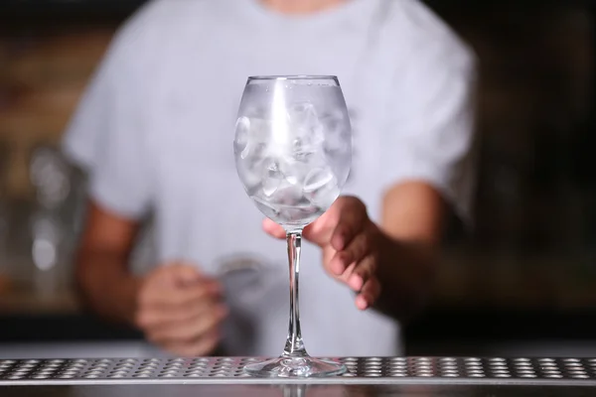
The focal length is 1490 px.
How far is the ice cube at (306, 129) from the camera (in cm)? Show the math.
Edges: (303, 103), (308, 152)
Real span ~ 3.5 cm
Span in the image = sqrt((308 - 303)**2 + (152 - 103)**2) = 49 px
Depth = focal length * real span / span in the image = 1490 * 3.5 / 49 = 106.4 cm
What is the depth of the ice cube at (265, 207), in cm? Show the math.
Edges: (251, 197), (277, 217)
Real span ~ 2.4 cm
Span in the image = sqrt((277 - 251)**2 + (217 - 197)**2) = 33 px
Depth = focal length * real span / span in the image = 1490 * 2.4 / 33 = 108.4 cm
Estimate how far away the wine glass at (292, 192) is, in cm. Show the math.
Edges: (292, 75), (292, 376)
Real span ~ 21.5 cm
Span in the image = 376 - 75 = 301 px
Depth = focal length * real span / span in the image = 1490 * 21.5 / 301 = 106.4 cm
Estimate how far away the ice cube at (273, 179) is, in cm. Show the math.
Edges: (274, 160), (270, 196)
Real span ~ 2.6 cm
Span in the image = sqrt((274 - 270)**2 + (196 - 160)**2) = 36 px
Depth = focal length * real span / span in the image = 1490 * 2.6 / 36 = 107.6 cm
